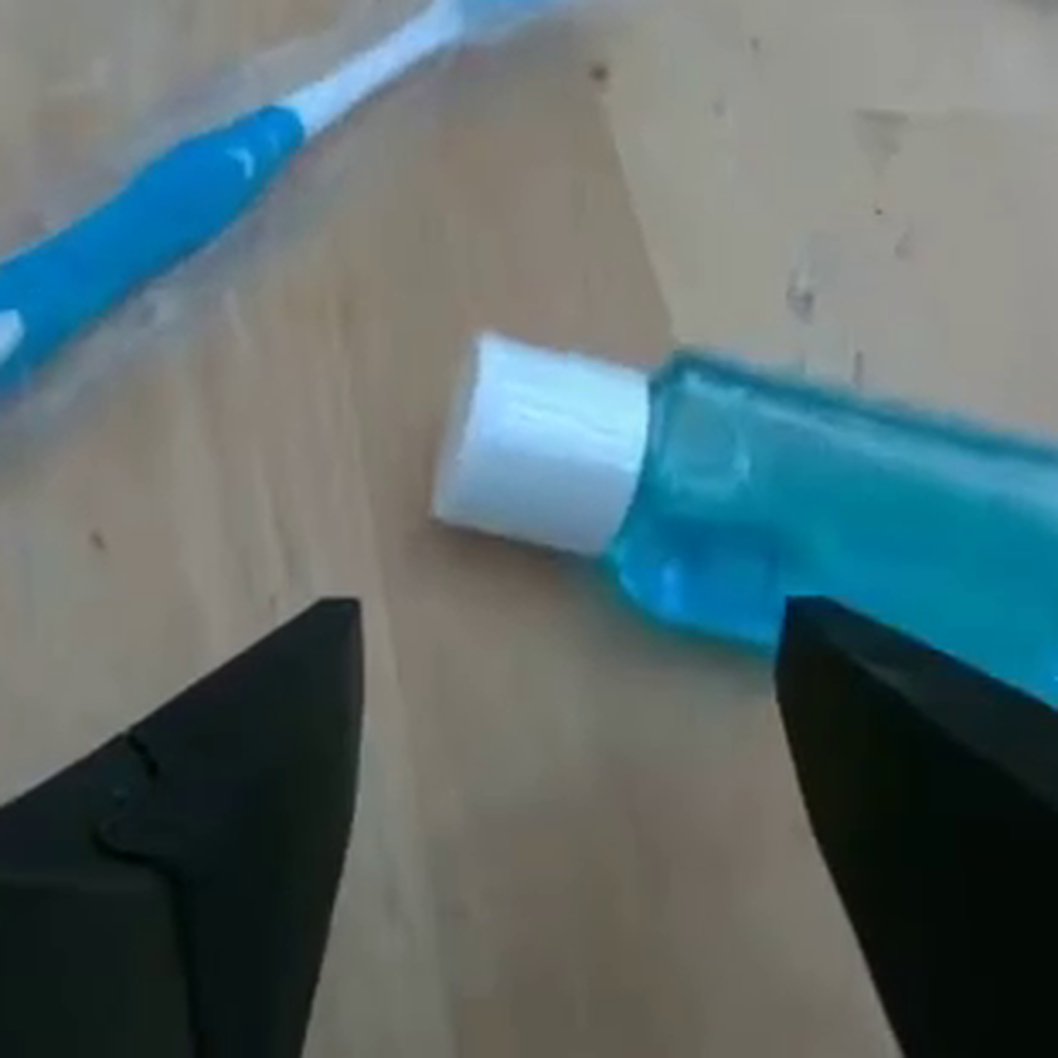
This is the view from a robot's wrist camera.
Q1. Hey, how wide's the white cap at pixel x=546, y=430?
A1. I'd put it at 2.1 centimeters.

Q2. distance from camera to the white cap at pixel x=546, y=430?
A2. 12.2 centimeters.

